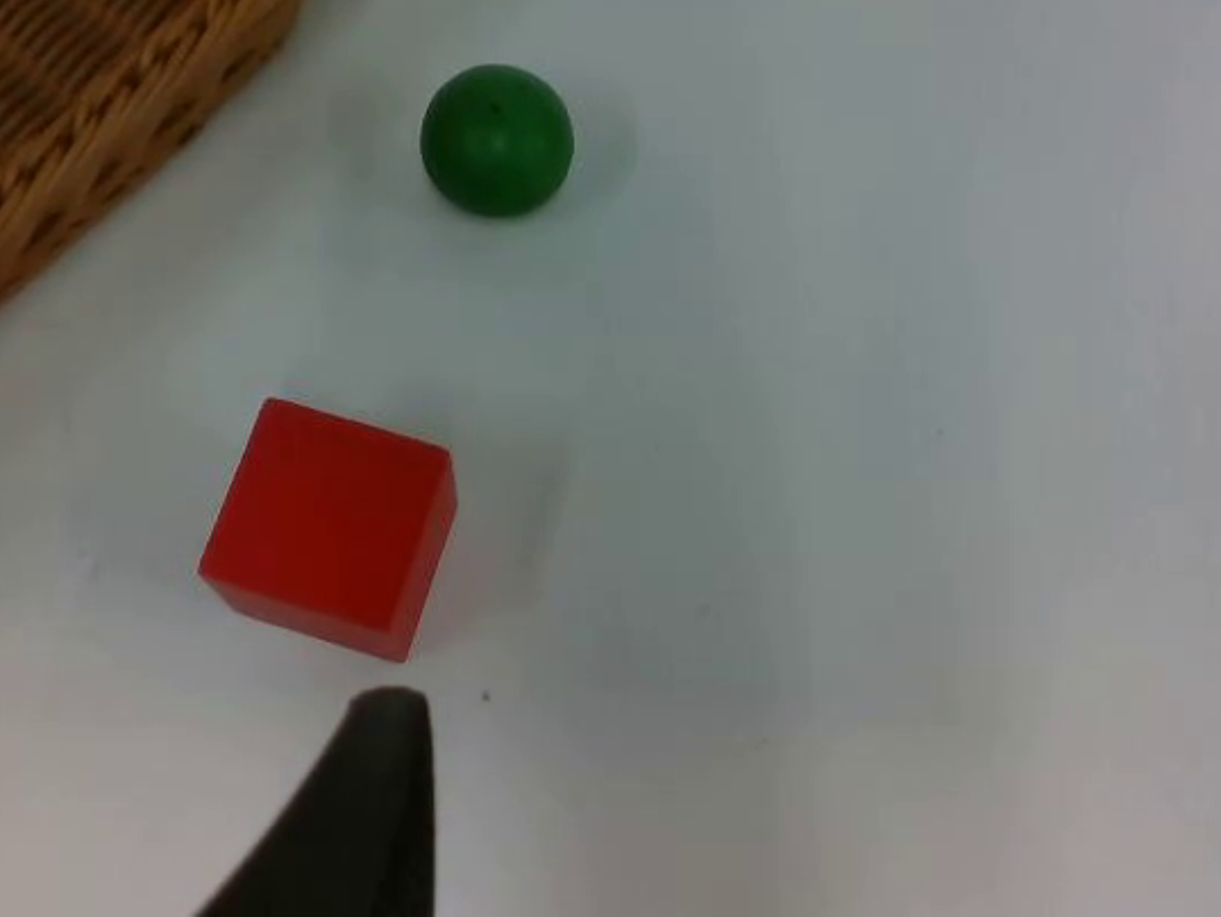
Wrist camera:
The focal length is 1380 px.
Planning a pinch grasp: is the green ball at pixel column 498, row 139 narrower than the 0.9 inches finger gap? no
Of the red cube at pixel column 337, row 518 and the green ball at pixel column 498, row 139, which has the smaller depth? The red cube.
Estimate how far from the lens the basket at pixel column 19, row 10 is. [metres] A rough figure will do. About 0.43 metres from the camera.
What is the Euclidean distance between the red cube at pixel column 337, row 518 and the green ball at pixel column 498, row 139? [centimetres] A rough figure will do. Around 12 centimetres, point to point.
